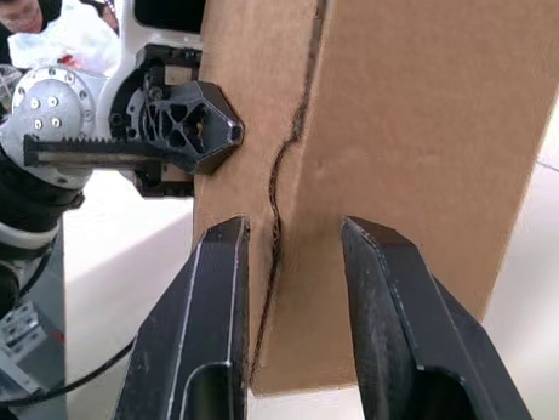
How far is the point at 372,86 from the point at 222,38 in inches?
3.02

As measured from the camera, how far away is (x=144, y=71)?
18.3cm

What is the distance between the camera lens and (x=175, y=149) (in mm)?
161

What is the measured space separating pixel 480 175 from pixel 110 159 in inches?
5.10

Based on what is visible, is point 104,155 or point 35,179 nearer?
point 104,155

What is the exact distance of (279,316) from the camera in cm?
11.0

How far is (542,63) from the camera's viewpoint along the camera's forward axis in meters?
0.112

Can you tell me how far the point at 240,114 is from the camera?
127 millimetres

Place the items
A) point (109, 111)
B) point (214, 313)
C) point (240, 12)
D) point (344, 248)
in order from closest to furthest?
point (214, 313) → point (344, 248) → point (240, 12) → point (109, 111)

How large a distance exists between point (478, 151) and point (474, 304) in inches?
1.69

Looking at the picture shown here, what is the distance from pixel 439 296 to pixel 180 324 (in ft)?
0.122

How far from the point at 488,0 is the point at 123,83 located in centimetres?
14.2

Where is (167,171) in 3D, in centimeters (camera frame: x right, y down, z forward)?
(-4.7, -1.6, 19.6)

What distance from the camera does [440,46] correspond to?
0.337 feet

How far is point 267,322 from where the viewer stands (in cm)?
11.0

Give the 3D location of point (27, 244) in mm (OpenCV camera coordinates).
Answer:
(-160, 22, 290)

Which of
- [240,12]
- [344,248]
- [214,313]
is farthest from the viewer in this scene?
[240,12]

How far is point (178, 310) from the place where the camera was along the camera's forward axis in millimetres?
66

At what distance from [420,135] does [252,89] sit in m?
0.042

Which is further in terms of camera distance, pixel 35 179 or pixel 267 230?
pixel 35 179

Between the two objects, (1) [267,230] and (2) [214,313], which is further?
(1) [267,230]

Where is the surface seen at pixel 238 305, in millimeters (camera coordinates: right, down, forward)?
(-6, 13, 67)

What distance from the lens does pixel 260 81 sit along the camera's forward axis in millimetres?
115
